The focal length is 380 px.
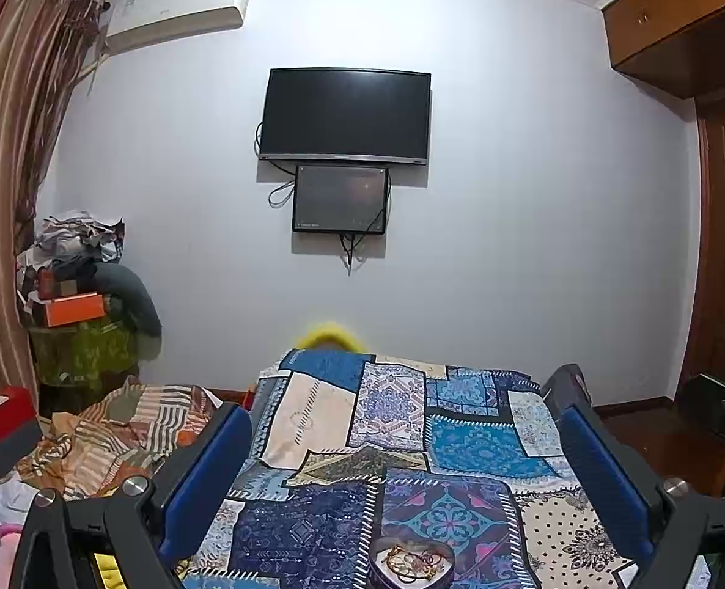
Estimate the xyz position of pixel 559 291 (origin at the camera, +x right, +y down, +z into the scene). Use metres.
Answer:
(0.949, -0.016, 1.647)

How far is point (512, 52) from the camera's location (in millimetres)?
1466

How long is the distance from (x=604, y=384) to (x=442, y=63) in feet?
6.185

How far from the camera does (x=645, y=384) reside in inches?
68.51

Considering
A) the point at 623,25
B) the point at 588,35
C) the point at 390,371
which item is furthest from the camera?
the point at 588,35

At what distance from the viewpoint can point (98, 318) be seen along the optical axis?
51.29 inches

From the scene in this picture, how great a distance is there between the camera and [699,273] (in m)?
1.525

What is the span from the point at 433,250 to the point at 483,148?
0.526 metres

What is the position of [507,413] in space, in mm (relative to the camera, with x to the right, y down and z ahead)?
(358, 300, 855)

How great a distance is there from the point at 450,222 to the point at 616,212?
91.8 cm

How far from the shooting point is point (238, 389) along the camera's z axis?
5.614 ft

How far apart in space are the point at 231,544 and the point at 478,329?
1.469 meters

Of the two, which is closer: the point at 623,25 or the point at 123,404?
the point at 123,404

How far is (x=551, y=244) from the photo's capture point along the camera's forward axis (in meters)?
1.610

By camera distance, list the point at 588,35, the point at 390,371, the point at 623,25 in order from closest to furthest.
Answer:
1. the point at 390,371
2. the point at 623,25
3. the point at 588,35

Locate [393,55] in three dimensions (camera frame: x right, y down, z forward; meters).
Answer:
(0.115, -1.106, 1.481)

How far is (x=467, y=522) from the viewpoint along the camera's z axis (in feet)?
1.375

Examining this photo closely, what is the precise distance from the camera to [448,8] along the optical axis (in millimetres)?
1433

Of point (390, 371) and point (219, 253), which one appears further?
point (219, 253)

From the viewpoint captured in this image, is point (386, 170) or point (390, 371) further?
point (386, 170)

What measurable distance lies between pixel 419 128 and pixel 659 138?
1.460 metres

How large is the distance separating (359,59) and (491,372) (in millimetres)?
1442

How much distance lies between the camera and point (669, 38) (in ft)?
3.122
